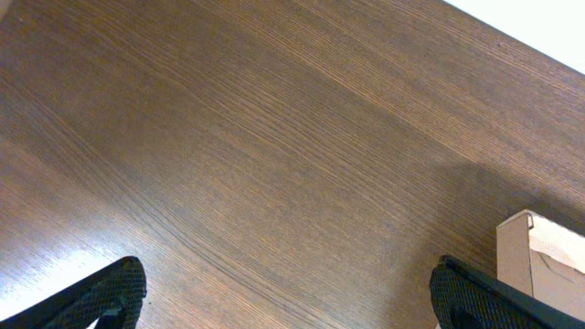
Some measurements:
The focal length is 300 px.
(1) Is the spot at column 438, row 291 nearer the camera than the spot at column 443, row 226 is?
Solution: yep
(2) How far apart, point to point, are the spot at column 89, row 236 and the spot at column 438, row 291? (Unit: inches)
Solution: 16.5 inches
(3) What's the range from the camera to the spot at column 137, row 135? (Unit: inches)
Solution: 14.7 inches
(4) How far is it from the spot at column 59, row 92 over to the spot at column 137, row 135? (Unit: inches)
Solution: 4.8 inches
